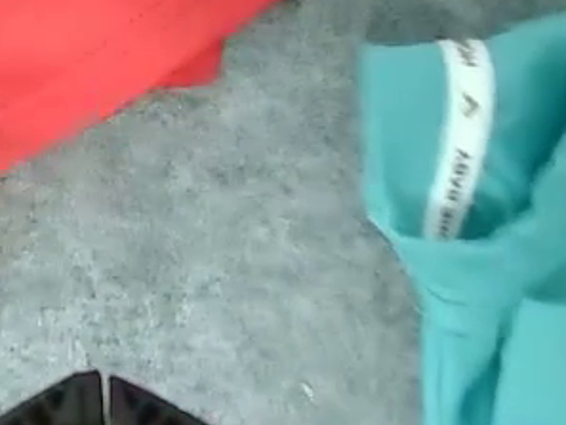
Prompt: Depth to the point at x=399, y=124, please.
Response: The distance between the lens and the point at x=399, y=124 is 21.9 centimeters.

Prompt: camera to the point at x=185, y=382 distance pls
Response: The estimated depth of the point at x=185, y=382 from the camera is 24.7 centimeters.

Prompt: depth from camera for the point at x=311, y=292
Response: Seen from the camera, the point at x=311, y=292 lies at a depth of 24.4 centimeters.

